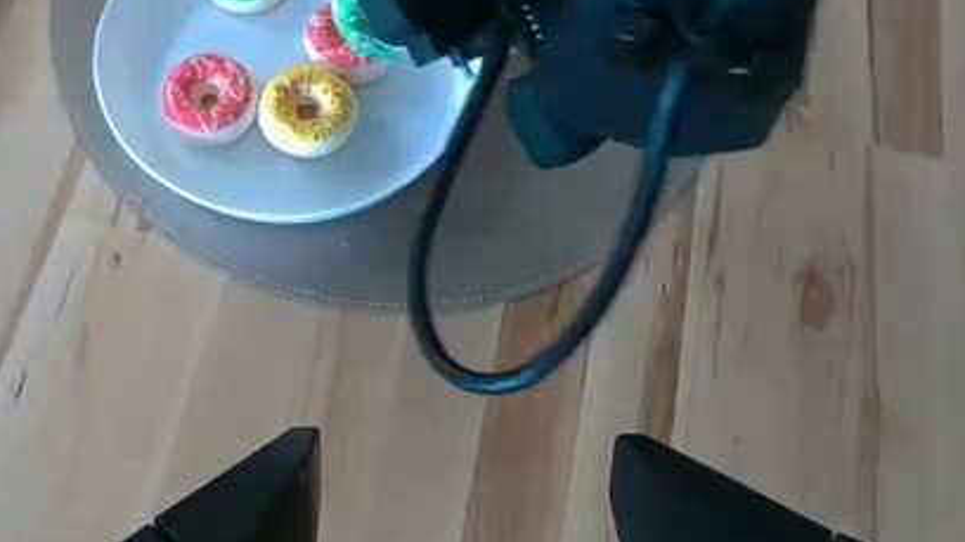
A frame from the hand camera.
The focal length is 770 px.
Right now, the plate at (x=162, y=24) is 393mm from the gripper tips.
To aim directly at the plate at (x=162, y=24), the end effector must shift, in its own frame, up.
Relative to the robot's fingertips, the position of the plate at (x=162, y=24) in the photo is higher.
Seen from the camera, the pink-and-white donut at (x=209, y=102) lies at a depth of 396mm.
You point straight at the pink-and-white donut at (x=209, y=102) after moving 116mm left and 36mm up.
